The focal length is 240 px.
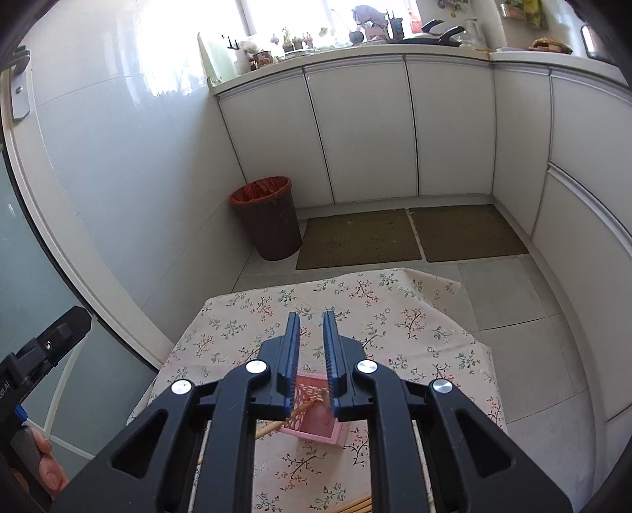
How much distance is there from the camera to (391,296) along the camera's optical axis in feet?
1.38

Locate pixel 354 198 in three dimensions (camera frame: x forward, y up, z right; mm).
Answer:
(1101, 290, 201)

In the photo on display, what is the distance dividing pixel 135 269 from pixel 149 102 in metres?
0.51

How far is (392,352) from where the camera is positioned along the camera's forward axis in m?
0.35

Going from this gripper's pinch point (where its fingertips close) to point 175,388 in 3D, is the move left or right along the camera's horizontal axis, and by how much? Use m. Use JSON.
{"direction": "left", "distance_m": 0.043}

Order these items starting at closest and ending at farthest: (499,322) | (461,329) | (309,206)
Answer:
(461,329)
(499,322)
(309,206)

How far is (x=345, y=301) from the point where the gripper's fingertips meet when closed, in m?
0.32

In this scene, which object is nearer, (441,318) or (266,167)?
(441,318)

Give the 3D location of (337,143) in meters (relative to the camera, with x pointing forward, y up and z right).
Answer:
(0.928, 0.487, 0.105)

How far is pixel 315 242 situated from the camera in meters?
1.08

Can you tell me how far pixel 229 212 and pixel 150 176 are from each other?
0.43 m

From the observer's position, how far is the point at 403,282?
0.43 meters

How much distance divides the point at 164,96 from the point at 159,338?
0.73 metres

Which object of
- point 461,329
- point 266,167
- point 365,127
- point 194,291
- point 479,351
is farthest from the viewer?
point 266,167

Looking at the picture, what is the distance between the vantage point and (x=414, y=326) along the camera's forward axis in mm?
370

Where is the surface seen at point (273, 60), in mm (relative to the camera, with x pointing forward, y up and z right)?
(1083, 1211, -231)

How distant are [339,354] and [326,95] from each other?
0.98 metres

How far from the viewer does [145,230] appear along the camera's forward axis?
54.3 centimetres

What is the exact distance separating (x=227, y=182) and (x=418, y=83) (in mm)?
891

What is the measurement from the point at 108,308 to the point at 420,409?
19.05 inches

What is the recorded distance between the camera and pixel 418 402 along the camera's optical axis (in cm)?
6.2

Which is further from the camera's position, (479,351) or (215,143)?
(215,143)

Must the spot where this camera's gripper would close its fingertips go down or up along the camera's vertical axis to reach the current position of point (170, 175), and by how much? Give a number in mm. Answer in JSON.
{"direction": "up", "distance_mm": 302}

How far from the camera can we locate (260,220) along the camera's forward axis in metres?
0.90

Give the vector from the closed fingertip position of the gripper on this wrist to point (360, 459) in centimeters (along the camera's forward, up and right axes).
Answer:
(10.4, -22.2, 6.3)

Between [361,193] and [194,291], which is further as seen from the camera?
[361,193]

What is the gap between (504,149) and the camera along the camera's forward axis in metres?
0.70
